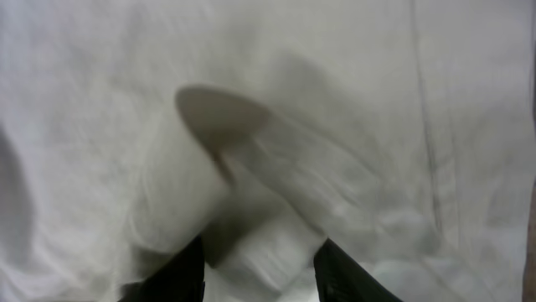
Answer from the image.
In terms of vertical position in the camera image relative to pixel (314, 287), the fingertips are further up.
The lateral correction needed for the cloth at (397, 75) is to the right.
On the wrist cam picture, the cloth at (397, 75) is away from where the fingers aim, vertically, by 0.059 m up.
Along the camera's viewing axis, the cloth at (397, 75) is 0.075 m out.
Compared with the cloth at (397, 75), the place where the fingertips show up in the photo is lower.
